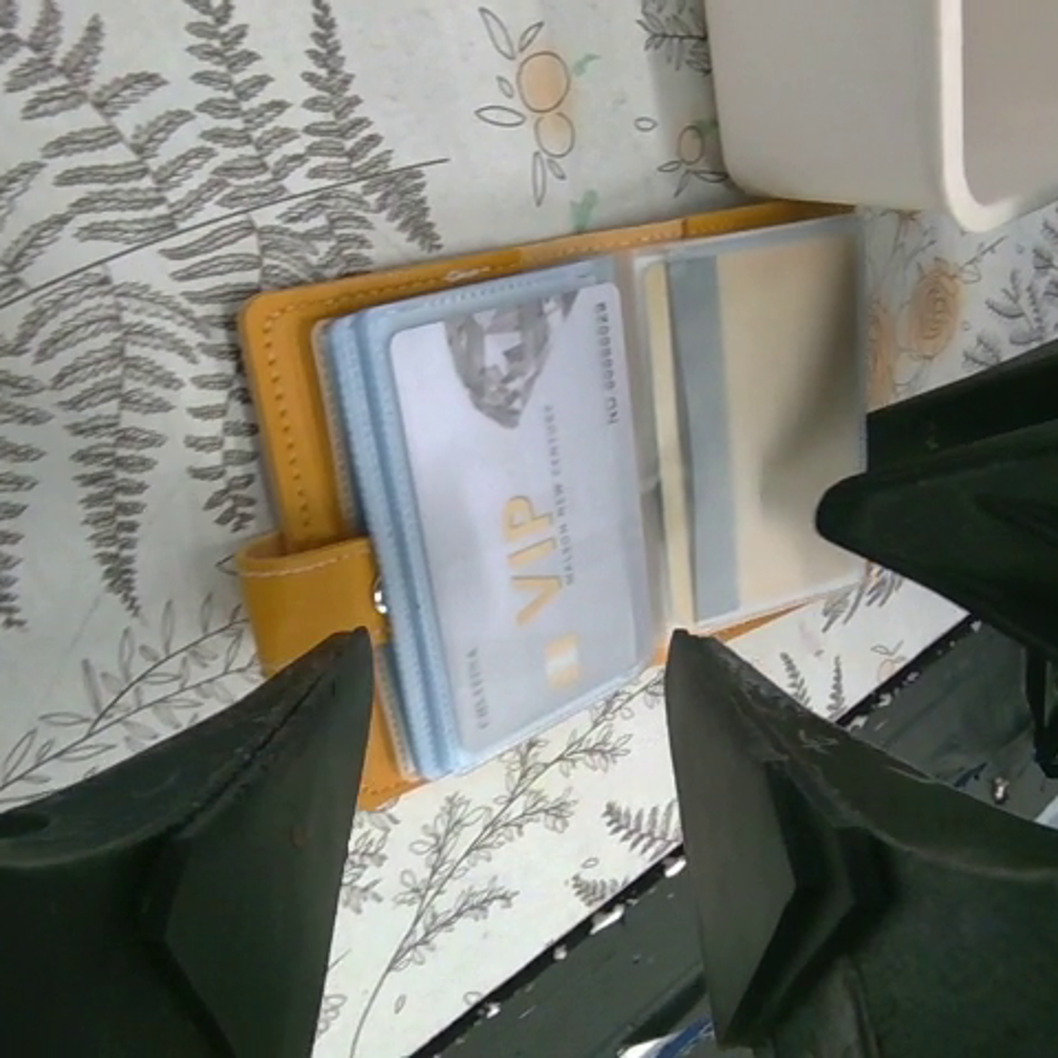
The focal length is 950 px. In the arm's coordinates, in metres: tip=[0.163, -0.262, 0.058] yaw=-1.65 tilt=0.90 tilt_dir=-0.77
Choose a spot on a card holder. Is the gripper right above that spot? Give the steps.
Card holder: at (309, 563)
Where the gripper would land: (406, 605)
Gap right in the picture ≈ -0.019 m
Gap up in the picture ≈ 0.011 m
Picture right, in the arm's axes = (cos(yaw), sin(yaw)) = (cos(-1.65), sin(-1.65)) = (-0.079, -0.997)
Picture up, in the arm's axes = (-sin(yaw), cos(yaw)) = (0.997, -0.079)
Move = gap right · picture right + gap up · picture up = -0.019 · (-0.079, -0.997) + 0.011 · (0.997, -0.079) = (0.012, 0.018) m
Target = tip + move = (0.163, -0.262) + (0.012, 0.018) = (0.175, -0.244) m
Length of the move = √(0.012² + 0.018²) = 0.022 m
Lined up (within 0.02 m)? 0.022 ≥ 0.02, so no
